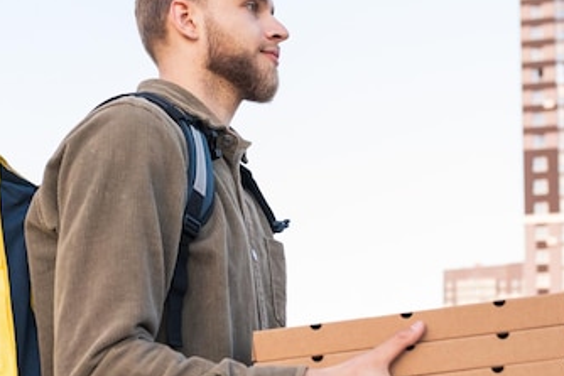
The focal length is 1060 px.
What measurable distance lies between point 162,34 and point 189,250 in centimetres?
47

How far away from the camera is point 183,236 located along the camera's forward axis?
4.94 feet

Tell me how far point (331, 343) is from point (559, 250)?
8120 centimetres

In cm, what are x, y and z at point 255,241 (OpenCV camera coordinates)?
(-4, 9, 176)

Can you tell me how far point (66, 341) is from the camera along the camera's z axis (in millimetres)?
1402

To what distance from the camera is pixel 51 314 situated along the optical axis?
1533mm

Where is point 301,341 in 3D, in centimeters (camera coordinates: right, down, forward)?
(3, 21, 144)

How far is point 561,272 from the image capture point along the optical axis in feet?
260

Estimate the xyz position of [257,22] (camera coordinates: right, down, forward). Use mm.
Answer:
(-42, -282, 1812)

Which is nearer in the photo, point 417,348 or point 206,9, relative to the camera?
point 417,348

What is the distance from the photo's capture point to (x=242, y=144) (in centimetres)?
177

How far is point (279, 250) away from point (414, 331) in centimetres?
55

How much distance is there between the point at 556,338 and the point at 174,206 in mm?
547

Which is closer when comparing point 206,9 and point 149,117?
point 149,117

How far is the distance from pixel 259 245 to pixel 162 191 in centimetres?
33

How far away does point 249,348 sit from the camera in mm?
1602

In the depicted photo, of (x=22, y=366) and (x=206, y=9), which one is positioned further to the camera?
(x=206, y=9)

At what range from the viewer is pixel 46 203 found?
155cm

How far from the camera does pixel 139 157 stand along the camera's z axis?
1454mm

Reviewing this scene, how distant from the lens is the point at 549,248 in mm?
79945

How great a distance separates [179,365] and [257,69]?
62 centimetres
